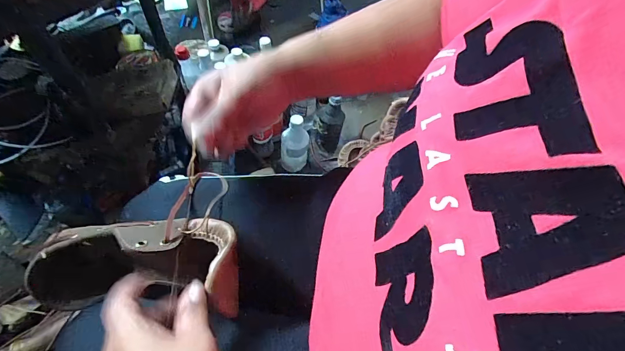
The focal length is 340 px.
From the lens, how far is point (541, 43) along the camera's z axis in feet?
0.546

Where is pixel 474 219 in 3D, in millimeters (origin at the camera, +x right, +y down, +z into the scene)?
(71, 19, 149)

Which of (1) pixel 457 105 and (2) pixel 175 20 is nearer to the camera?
(1) pixel 457 105

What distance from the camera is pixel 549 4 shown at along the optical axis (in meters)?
0.172

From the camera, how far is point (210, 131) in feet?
0.942

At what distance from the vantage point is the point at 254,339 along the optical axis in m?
0.297

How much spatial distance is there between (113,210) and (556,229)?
32.29 inches

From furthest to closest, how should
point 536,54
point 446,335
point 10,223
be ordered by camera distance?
point 10,223
point 536,54
point 446,335

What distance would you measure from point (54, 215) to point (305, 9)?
1.062 m

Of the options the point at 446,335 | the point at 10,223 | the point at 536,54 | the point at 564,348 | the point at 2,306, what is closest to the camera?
the point at 564,348

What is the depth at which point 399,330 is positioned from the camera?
6.19 inches

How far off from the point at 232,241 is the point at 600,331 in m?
0.240

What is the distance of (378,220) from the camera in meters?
0.214

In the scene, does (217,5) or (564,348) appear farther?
(217,5)

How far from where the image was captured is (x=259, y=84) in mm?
316

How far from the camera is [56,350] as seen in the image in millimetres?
585

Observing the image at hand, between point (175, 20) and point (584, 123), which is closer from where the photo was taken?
point (584, 123)

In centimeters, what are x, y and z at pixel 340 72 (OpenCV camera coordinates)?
(2.8, -10.6, 34.5)

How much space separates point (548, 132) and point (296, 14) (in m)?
1.302

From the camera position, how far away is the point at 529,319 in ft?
0.384

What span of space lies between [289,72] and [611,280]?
11.16 inches

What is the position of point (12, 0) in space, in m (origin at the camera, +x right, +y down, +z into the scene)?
(-0.334, -0.195, 0.371)

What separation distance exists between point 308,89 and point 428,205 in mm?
222
